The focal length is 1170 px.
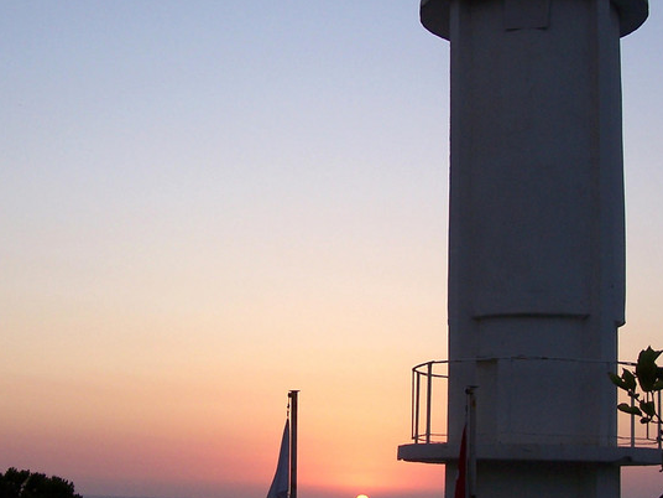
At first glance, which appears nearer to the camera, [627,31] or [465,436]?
[465,436]

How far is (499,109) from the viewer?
15.0 metres

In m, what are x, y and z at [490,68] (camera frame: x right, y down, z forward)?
(2.05, -2.32, 15.17)

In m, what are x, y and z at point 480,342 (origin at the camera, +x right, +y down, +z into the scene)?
(1.89, 1.18, 14.77)

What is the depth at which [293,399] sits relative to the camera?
1544 centimetres

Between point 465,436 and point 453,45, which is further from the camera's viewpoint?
point 453,45

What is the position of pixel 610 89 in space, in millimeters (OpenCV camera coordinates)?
(3547, -2020, 14897)

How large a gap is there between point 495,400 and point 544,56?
14.5 ft

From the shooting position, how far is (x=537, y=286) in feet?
47.5

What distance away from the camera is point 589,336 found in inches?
567

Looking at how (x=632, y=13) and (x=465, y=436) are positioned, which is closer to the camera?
(x=465, y=436)

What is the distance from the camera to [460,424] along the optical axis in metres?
14.5

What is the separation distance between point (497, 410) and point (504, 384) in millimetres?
330

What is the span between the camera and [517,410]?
14343mm

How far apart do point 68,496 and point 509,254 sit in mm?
12973

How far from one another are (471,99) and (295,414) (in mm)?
4703

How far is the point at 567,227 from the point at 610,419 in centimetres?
242

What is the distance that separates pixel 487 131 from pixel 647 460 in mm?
4541

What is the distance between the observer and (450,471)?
48.5 ft

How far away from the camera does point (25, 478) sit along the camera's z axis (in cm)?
2399

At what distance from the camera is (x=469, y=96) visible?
15.3 meters
